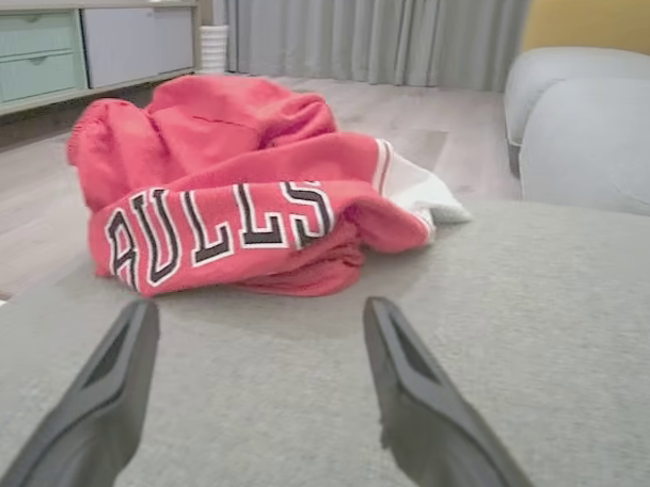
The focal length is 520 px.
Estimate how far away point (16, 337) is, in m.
0.296
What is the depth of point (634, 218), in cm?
41.9
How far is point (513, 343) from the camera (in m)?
0.263
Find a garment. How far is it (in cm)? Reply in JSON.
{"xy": [240, 197], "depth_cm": 29.6}
